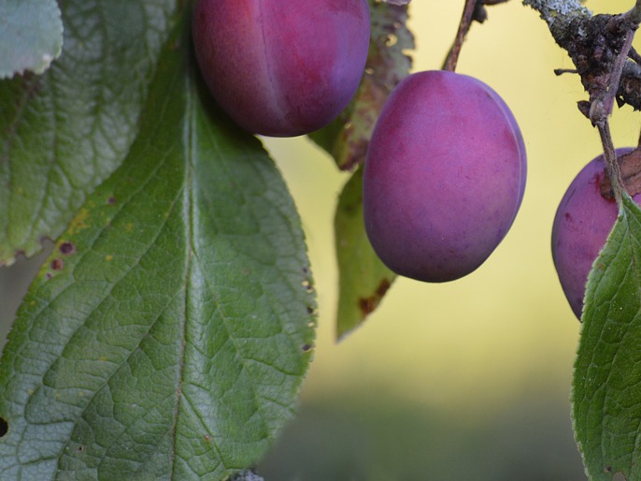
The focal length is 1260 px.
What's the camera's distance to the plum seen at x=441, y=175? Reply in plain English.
Roughly 268 mm.
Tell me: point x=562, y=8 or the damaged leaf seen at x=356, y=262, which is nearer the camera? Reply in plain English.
point x=562, y=8
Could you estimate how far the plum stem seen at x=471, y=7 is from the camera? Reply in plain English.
That's 282 mm.
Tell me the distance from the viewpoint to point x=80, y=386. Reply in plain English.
Depth: 261 mm.
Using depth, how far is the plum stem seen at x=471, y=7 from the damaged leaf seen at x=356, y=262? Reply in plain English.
Close to 81 mm.
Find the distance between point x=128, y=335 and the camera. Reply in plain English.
Around 264 mm.
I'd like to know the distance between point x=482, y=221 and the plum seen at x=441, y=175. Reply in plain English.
Estimated: 13 mm.
